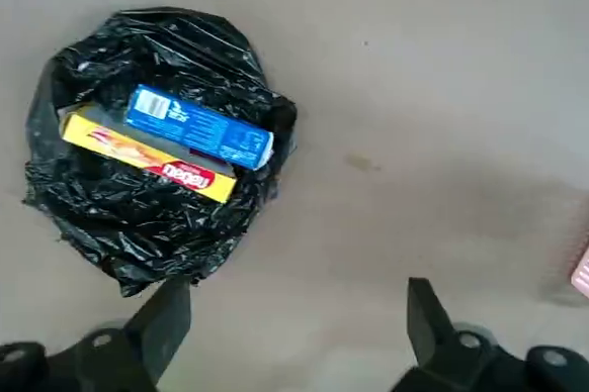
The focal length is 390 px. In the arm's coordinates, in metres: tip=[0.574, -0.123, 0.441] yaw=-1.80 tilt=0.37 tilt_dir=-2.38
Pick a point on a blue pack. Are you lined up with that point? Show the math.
Blue pack: at (170, 117)
Going straight down, the gripper lands at: (224, 103)
Offset right in the image ≈ -0.068 m
Offset up in the image ≈ -0.009 m
Image right, in the arm's axes = (cos(yaw), sin(yaw)) = (cos(-1.80), sin(-1.80)) = (-0.227, -0.974)
Image up, in the arm's axes = (-sin(yaw), cos(yaw)) = (0.974, -0.227)
Move = offset right * image right + offset up * image up = -0.068 * (-0.227, -0.974) + (-0.009) * (0.974, -0.227) = (0.007, 0.068) m
Target = tip + move = (0.574, -0.123) + (0.007, 0.068) = (0.581, -0.055) m
Distance to move = sqrt(0.007^2 + 0.068^2) = 0.068 m
Lined up (within 0.02 m)? 0.068 >= 0.02, so no
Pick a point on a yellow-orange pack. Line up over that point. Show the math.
Yellow-orange pack: at (89, 126)
Going straight down, the gripper lands at: (224, 103)
Offset right in the image ≈ -0.152 m
Offset up in the image ≈ -0.006 m
Image right, in the arm's axes = (cos(yaw), sin(yaw)) = (cos(-1.80), sin(-1.80)) = (-0.227, -0.974)
Image up, in the arm's axes = (-sin(yaw), cos(yaw)) = (0.974, -0.227)
Move = offset right * image right + offset up * image up = -0.152 * (-0.227, -0.974) + (-0.006) * (0.974, -0.227) = (0.029, 0.149) m
Target = tip + move = (0.574, -0.123) + (0.029, 0.149) = (0.603, 0.026) m
Distance to move = sqrt(0.029^2 + 0.149^2) = 0.152 m
Lined up before moving (within 0.02 m)? 0.152 >= 0.02, so no
